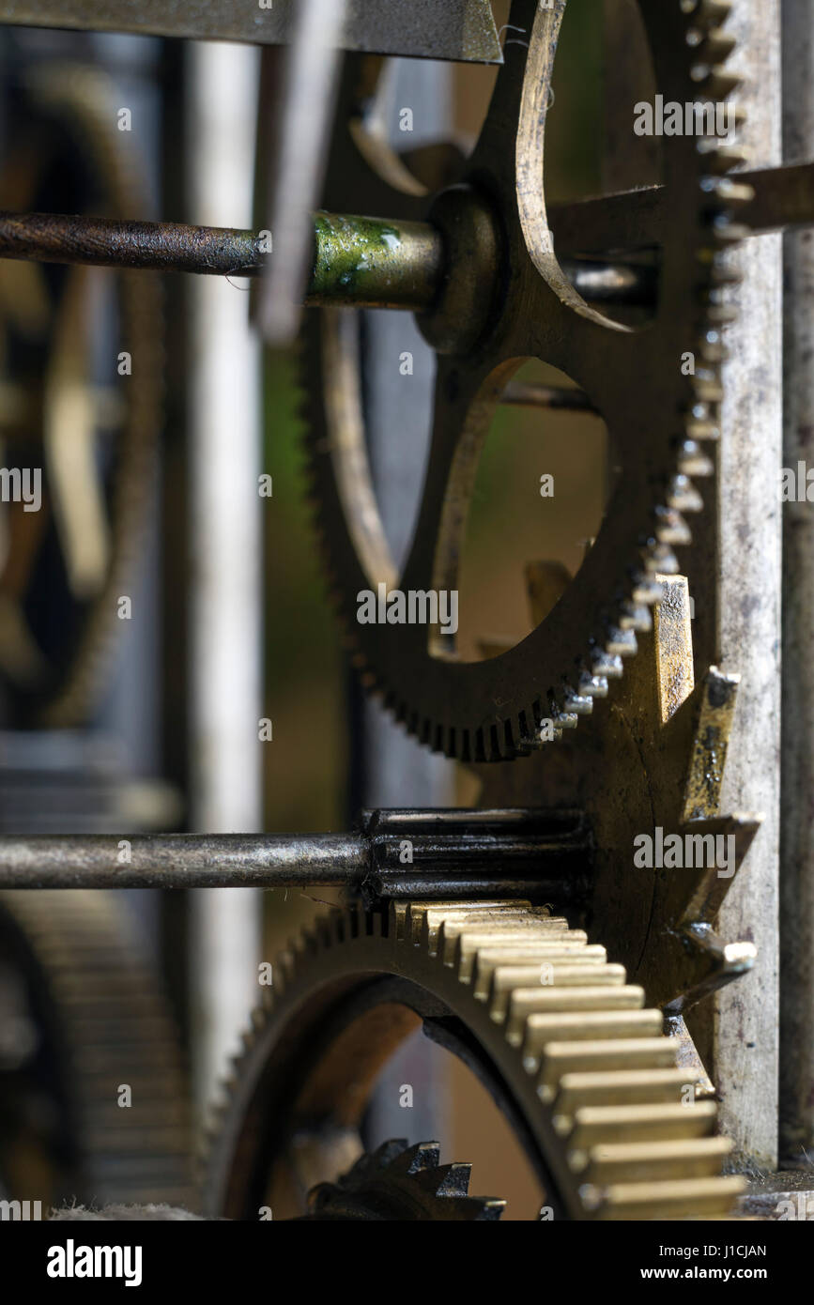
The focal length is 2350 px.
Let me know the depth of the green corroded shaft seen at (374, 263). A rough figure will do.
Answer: about 31 inches
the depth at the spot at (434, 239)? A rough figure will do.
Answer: about 32 inches
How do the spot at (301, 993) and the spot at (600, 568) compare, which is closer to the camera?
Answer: the spot at (600, 568)
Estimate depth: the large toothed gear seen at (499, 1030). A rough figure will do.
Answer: about 27 inches
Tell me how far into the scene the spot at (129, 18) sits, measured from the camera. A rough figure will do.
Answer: about 30 inches
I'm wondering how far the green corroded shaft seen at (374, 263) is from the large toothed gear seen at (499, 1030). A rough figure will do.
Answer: about 11 inches
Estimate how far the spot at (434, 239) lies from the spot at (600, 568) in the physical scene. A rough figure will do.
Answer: about 6 inches
